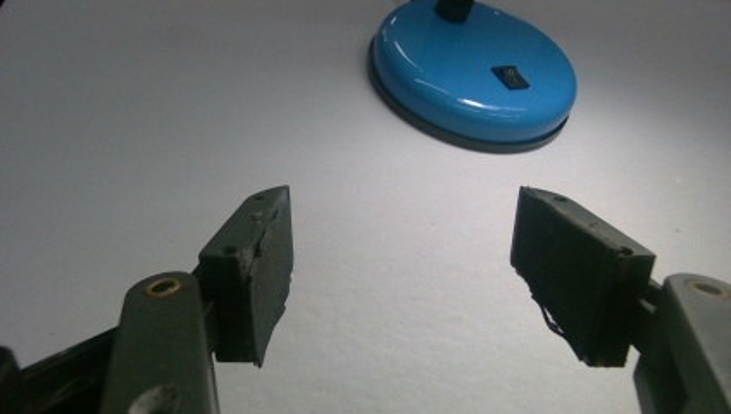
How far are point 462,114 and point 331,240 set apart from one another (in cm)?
10.5

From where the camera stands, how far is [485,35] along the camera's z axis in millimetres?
253

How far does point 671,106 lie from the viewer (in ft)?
0.949

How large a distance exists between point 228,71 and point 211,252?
0.194 meters

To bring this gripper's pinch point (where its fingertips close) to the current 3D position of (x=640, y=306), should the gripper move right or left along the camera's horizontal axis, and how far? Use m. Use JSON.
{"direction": "right", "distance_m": 0.040}

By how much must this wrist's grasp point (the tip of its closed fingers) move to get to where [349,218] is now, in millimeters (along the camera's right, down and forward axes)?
(-18, 3, 69)

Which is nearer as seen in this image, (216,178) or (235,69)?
(216,178)

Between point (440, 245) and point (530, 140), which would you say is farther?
point (530, 140)

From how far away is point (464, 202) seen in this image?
19.8 cm

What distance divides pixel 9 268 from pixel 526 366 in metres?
0.208

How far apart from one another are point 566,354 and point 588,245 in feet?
0.360

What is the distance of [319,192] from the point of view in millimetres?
187

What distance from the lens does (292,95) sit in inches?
8.88

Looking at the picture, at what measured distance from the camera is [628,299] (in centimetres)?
6.9

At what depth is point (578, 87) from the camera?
283mm

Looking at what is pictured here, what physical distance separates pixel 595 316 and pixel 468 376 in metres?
0.089

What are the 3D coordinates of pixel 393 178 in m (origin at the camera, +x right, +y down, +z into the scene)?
(0.015, -0.015, 0.200)

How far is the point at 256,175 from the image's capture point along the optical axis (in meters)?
0.187

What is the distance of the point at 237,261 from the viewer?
6.6cm

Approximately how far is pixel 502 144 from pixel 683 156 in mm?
141

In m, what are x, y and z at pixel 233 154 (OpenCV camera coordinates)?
(-0.068, -0.027, 0.193)

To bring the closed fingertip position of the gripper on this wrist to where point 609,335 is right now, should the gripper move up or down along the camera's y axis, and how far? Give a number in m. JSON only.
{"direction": "down", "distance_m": 0.022}

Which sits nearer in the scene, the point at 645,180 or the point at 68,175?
the point at 68,175

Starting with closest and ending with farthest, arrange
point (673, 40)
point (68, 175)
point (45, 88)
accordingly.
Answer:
point (68, 175), point (45, 88), point (673, 40)

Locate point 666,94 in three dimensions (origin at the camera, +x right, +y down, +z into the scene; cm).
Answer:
(24.3, -9.1, 29.9)

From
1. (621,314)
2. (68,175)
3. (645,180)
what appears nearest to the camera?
(621,314)

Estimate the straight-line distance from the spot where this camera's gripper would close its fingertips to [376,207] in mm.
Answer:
76
